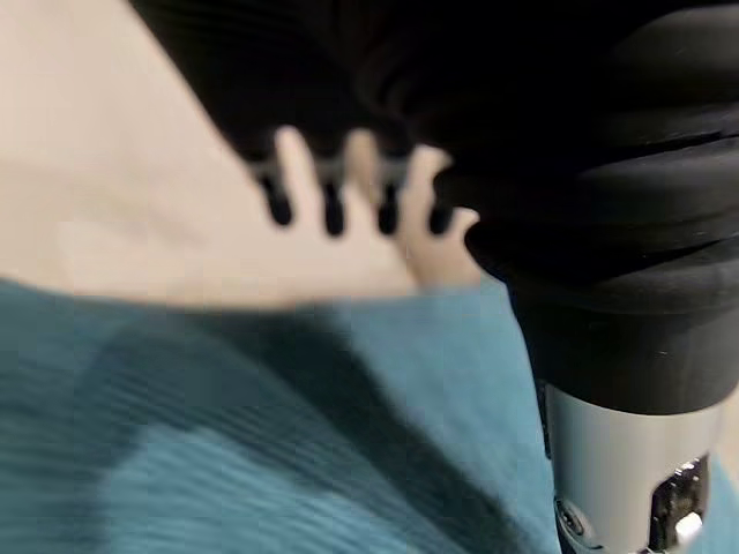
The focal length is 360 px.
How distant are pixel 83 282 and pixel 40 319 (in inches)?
1.05

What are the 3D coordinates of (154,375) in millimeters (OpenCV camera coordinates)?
(-76, 27, 124)

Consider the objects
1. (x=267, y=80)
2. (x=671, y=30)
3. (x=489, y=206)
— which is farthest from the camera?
(x=267, y=80)

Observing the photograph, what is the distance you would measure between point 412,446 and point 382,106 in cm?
12.8

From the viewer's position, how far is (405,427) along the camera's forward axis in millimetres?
157

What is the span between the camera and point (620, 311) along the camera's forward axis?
6.4cm

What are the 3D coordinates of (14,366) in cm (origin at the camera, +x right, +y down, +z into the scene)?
(-11.0, 2.1, 10.8)

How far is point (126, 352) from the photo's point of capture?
0.124 metres

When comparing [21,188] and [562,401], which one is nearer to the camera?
[562,401]

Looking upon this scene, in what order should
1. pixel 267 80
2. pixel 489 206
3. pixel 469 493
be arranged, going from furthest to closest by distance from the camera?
pixel 469 493, pixel 267 80, pixel 489 206

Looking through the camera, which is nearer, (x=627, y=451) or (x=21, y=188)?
(x=627, y=451)

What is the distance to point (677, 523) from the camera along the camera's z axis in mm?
96

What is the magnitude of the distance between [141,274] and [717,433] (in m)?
0.202

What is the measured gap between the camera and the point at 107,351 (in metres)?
0.122

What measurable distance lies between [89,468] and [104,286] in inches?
2.87

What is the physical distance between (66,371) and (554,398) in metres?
0.144

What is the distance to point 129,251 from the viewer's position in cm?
15.2

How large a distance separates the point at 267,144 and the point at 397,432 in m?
0.123

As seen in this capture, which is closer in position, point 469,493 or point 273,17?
point 273,17

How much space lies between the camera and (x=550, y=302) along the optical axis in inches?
2.92

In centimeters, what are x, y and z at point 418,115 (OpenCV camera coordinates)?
(0.9, -4.1, 8.1)

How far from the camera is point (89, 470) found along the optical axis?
10.3cm

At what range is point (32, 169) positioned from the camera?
140 mm
